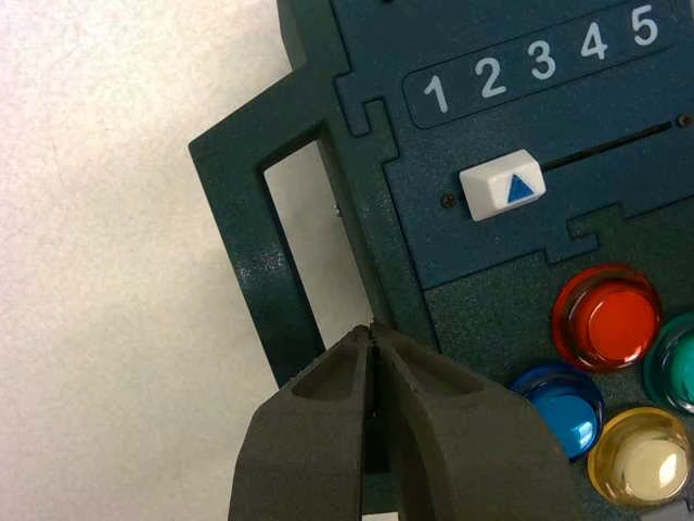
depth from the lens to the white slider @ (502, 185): 12.0 cm
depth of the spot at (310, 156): 21.2 cm
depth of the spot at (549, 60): 12.5 cm
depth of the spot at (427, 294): 13.4 cm
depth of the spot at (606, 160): 13.2 cm
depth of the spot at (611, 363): 13.5 cm
